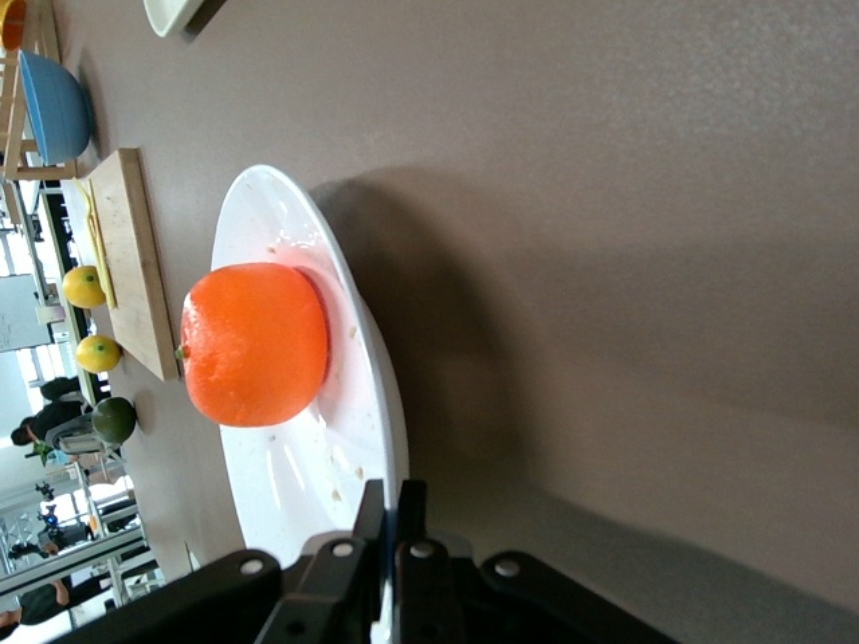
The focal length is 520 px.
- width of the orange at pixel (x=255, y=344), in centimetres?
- approx. 5.9 centimetres
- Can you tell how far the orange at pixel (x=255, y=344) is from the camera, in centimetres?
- approx. 20.5 centimetres
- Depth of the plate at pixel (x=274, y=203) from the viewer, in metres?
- approx. 0.211 metres
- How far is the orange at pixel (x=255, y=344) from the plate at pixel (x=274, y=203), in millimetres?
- approx. 58 millimetres
